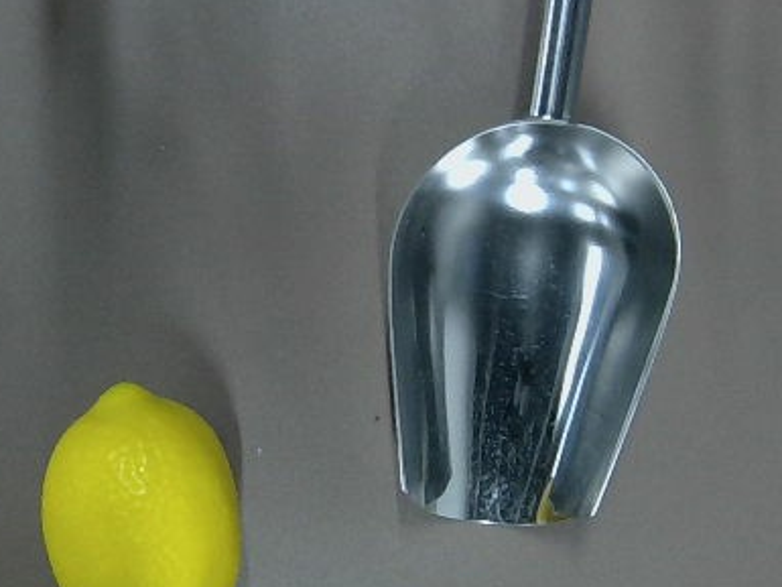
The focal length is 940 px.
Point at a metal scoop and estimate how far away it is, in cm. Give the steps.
Location: (533, 323)
Edge pixels: (447, 153), (679, 227)
Size in pixels = √((679 - 447)² + (227 - 153)²) = 244 px
Physical size ≈ 8.1 cm
Distance = focal length × physical size / size in pixels = 940 × 8.1 / 244 = 31.2 cm
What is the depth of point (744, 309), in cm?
35.3
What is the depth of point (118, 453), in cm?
29.7
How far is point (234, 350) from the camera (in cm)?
35.3
